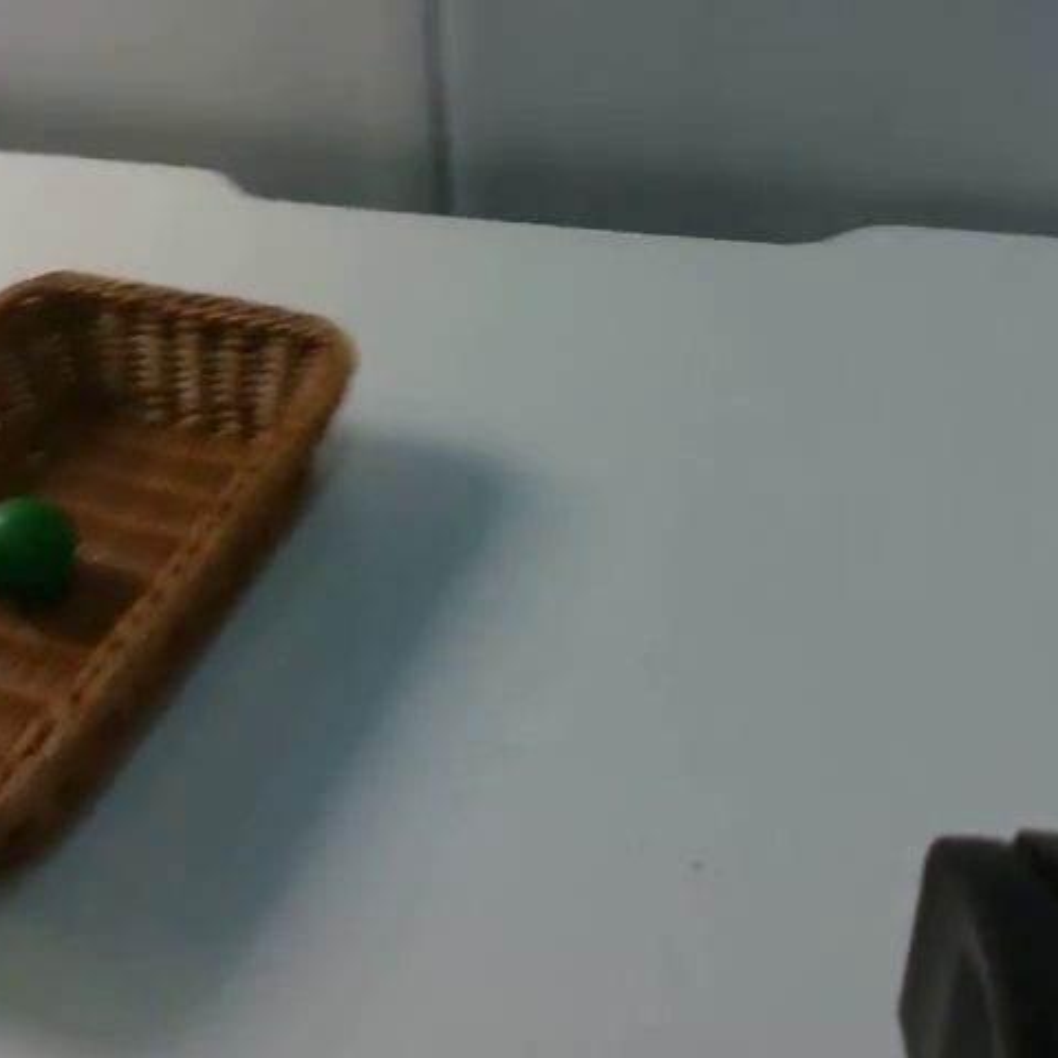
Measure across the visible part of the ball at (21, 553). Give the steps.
True span ≈ 4.4 cm
Edges: (0, 595), (48, 501)
Span in pixels = √((48 − 0)² + (595 − 501)²) = 106 px
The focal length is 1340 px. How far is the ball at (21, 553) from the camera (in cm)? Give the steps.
Depth = focal length × true span / span in pixels = 1340 × 4.4 / 106 = 55.6 cm
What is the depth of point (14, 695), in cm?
54.7
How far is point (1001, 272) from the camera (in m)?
0.740
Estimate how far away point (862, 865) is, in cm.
47.0
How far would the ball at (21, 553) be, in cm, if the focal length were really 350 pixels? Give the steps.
Depth = focal length × true span / span in pixels = 350 × 4.4 / 106 = 14.5 cm
